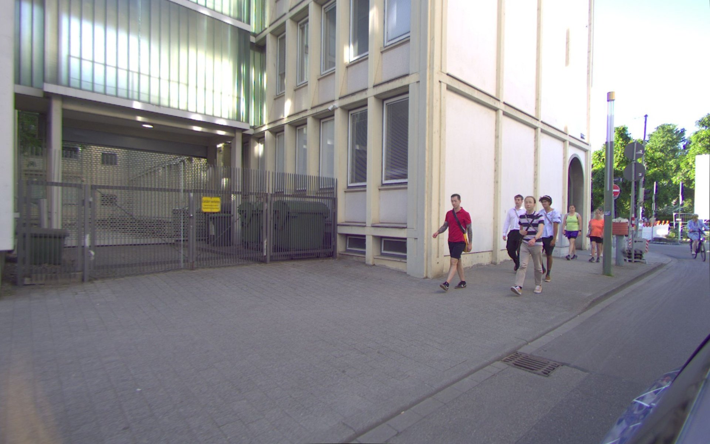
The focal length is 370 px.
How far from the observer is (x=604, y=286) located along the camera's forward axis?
7586mm

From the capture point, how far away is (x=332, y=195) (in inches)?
393

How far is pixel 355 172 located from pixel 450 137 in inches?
168

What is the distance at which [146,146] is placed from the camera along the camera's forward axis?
43.8 feet

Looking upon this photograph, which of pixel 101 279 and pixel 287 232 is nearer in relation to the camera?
pixel 101 279

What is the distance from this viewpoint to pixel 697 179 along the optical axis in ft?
101

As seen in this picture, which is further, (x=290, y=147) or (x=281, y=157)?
(x=281, y=157)

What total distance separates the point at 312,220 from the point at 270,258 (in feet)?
4.59

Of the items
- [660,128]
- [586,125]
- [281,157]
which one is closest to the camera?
[281,157]

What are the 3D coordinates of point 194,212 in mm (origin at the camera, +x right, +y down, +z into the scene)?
(-3112, -99, 7324)

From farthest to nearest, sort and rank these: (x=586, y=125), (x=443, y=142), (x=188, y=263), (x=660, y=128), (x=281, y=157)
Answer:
(x=660, y=128), (x=586, y=125), (x=281, y=157), (x=443, y=142), (x=188, y=263)

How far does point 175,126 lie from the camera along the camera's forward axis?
1164 centimetres

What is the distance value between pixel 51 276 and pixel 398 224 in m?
6.44

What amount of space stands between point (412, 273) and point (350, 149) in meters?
3.86

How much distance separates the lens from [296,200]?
9.04 metres

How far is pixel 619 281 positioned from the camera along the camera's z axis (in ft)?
26.8

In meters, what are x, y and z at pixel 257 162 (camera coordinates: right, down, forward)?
(-3.51, -2.01, 13.97)

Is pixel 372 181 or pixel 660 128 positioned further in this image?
pixel 660 128

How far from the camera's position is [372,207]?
9.03 m

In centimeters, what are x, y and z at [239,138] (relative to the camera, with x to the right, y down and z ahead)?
(-444, -304, 1471)

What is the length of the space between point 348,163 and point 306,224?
2.07 m

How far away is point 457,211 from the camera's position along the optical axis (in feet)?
23.3

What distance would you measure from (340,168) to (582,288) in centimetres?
620
